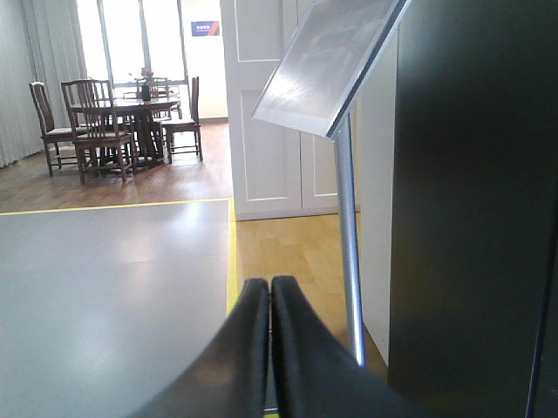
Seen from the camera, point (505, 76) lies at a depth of 68 centimetres.
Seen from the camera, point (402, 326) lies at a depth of 120 centimetres.
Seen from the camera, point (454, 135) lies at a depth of 85 centimetres.
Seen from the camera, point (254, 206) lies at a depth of 303 centimetres.
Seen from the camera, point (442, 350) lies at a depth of 95 centimetres.
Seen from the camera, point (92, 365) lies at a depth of 156 centimetres.
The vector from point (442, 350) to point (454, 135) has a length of 47 centimetres.
